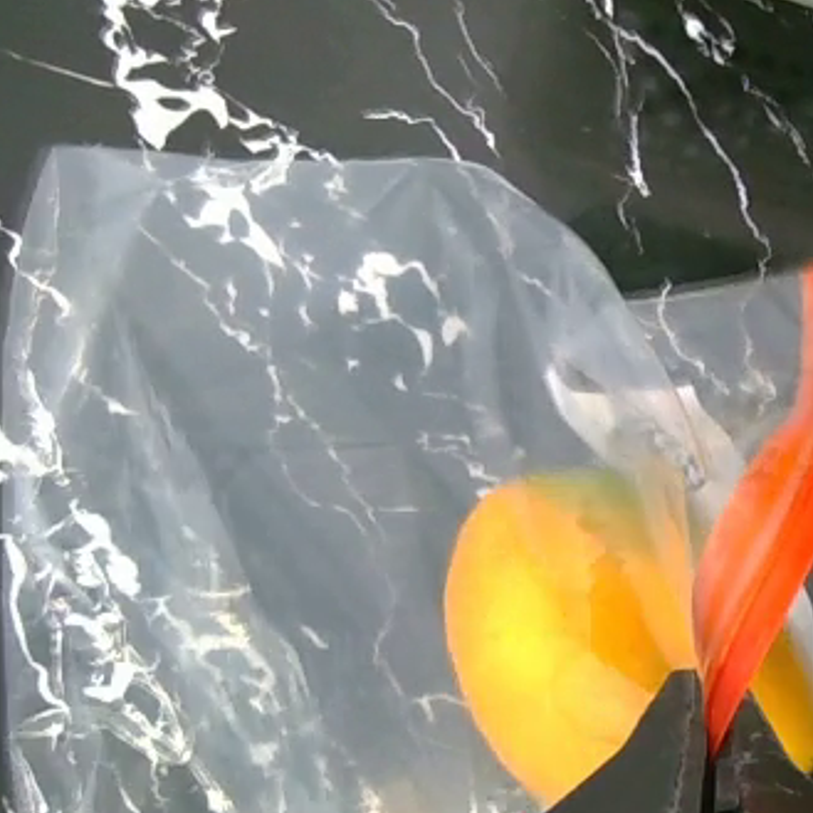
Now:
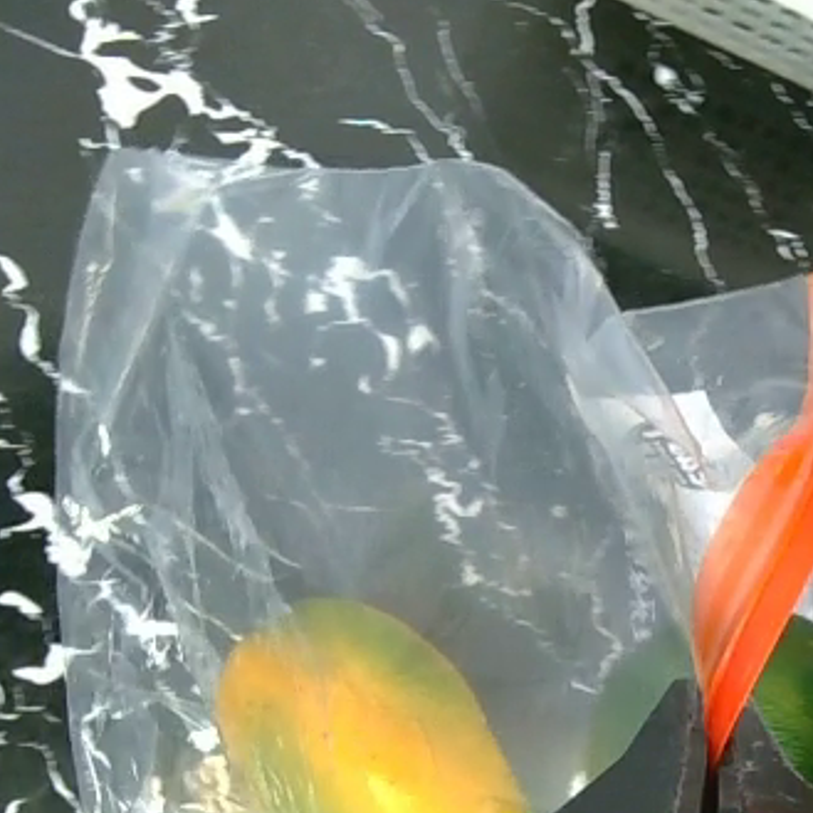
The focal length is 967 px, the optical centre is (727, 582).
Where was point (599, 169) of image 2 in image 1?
[629, 135]
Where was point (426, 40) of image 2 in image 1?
[443, 23]
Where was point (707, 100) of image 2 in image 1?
[740, 48]
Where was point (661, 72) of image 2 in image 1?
[690, 24]
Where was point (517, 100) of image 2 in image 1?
[540, 72]
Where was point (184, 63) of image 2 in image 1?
[209, 78]
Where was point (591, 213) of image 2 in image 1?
[625, 182]
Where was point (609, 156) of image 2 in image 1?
[636, 121]
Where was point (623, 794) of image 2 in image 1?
on the gripper
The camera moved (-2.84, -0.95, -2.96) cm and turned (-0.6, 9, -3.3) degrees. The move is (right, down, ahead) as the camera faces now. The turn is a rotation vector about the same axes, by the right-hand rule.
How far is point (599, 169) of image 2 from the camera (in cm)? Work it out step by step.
Same point in image 1: (629, 135)
Lens distortion: small
Without the rotation = (629, 135) rotated by (0.6, -9, 3.3) degrees = (498, 101)
Disparity in x = 498 − 599 = -101 px
Pixels from centre = 498 − 727 = -229 px
Depth = (focal length × move right − pixels from centre × move ahead) / disparity = (967 × (-2.84) − (-229) × (-2.96)) / (-101) = (-2746.28 − 677.84) / (-101) = -3424.12 / (-101) = 33.9 cm
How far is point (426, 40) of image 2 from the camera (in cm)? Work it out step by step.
Same point in image 1: (443, 23)
Lens distortion: small
Without the rotation = (443, 23) rotated by (0.6, -9, 3.3) degrees = (302, -45)
Disparity in x = 302 − 426 = -124 px
Pixels from centre = 302 − 727 = -425 px
Depth = (focal length × move right − pixels from centre × move ahead) / disparity = (967 × (-2.84) − (-425) × (-2.96)) / (-124) = (-2746.28 − 1258) / (-124) = -4004.28 / (-124) = 32.3 cm
